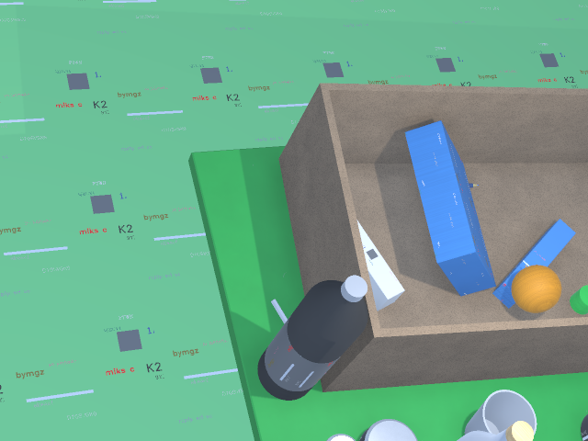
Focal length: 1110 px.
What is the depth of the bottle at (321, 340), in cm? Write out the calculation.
Real size ≈ 8.4 cm
Edge pixels: (291, 314), (339, 356)
Size in pixels = √((339 - 291)² + (356 - 314)²) = 64 px
Distance = focal length × real size / size in pixels = 1110 × 8.4 / 64 = 145.7 cm
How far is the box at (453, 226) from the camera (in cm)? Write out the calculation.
Real size ≈ 27.7 cm
Edge pixels: (426, 125), (471, 292)
Size in pixels = √((471 - 426)² + (292 - 125)²) = 173 px
Distance = focal length × real size / size in pixels = 1110 × 27.7 / 173 = 177.7 cm
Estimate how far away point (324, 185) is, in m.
1.624
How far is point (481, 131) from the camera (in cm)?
183.2
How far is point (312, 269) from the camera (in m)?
1.679
